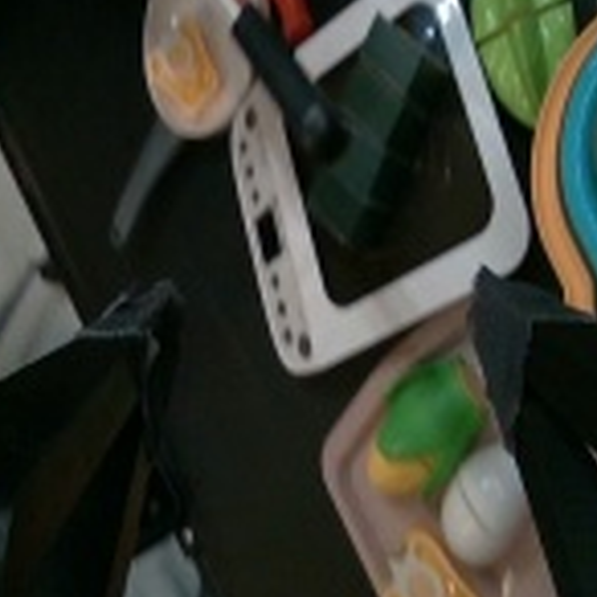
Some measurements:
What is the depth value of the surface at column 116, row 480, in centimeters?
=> 12.0 centimeters
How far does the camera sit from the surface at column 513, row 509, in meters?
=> 0.364 meters
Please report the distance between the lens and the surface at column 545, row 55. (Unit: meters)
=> 0.344 meters
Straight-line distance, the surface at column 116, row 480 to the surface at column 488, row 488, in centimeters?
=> 28.6 centimeters
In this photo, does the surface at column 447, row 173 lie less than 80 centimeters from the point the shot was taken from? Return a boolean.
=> True
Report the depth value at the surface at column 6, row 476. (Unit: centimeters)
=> 8.1 centimeters
